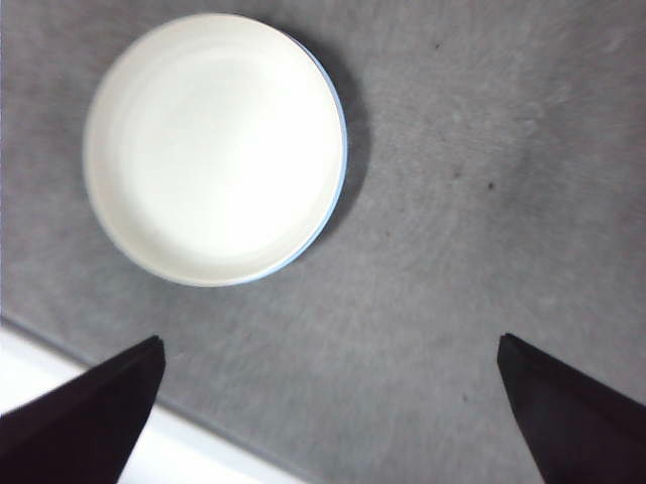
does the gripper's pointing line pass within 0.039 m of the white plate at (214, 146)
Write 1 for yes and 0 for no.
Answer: 0
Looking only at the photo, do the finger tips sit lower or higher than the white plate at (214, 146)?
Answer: lower
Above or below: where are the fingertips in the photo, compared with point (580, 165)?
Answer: below
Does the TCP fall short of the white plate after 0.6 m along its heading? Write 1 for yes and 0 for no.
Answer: 0
